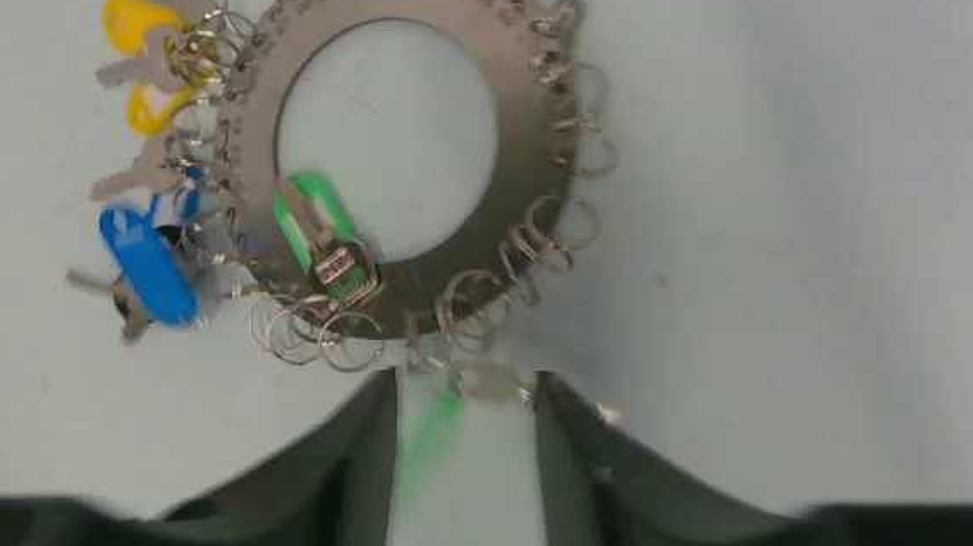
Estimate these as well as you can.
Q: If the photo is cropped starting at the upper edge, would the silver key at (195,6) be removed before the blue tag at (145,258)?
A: Yes.
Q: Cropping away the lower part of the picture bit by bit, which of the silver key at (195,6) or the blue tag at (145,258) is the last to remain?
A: The silver key.
